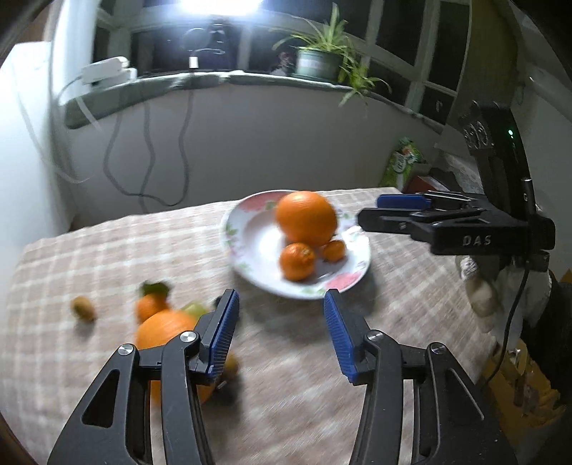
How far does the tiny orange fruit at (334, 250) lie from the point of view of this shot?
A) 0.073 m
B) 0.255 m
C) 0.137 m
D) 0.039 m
B
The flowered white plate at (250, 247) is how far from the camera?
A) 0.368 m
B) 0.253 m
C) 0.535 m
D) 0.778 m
B
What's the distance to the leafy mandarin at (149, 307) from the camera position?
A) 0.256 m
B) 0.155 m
B
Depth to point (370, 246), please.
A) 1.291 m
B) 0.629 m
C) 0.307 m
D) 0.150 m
C
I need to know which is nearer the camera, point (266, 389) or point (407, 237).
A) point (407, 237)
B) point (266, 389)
B
